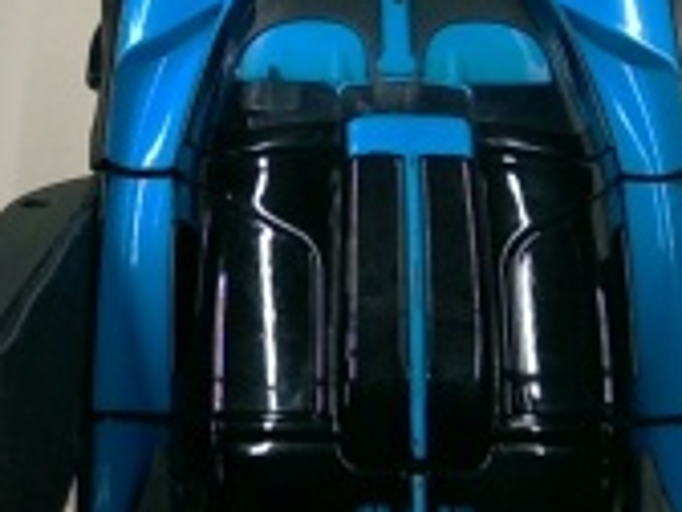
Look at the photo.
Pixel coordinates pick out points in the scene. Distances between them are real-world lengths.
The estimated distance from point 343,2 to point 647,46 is 3.1 centimeters.
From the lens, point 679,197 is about 8.9 centimeters away.
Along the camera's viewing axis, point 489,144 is 8.7 centimeters out.
